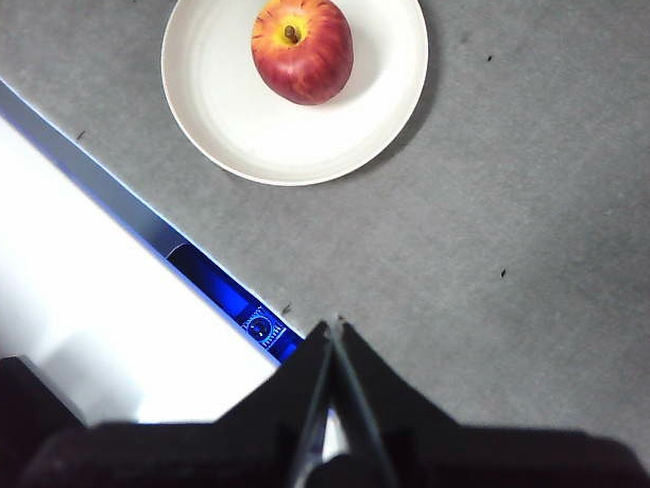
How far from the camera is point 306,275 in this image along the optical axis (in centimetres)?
36.2

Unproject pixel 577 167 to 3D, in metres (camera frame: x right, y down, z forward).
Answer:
(0.186, -0.057, 0.349)

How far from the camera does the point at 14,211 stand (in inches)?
14.95

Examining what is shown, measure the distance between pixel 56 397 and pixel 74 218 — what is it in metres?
0.132

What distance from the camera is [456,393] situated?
1.121 ft

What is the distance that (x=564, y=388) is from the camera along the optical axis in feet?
1.096

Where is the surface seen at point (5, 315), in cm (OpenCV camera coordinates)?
(-24.1, 5.4, 37.0)

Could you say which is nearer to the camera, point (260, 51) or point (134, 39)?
point (260, 51)

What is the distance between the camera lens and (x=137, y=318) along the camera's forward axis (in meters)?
0.361

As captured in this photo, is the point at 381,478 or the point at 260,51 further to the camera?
the point at 260,51

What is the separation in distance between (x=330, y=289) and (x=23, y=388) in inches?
8.90

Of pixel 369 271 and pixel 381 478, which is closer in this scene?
pixel 381 478

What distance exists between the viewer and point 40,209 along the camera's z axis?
37.8 cm

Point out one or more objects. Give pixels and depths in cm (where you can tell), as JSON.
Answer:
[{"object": "blue-lit strip", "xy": [220, 287]}, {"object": "plate", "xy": [363, 113], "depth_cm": 36.8}]

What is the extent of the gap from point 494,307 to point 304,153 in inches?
7.20

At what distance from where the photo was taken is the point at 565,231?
0.345 meters

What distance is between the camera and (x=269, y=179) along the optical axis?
360 millimetres

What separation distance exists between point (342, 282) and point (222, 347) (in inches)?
3.93
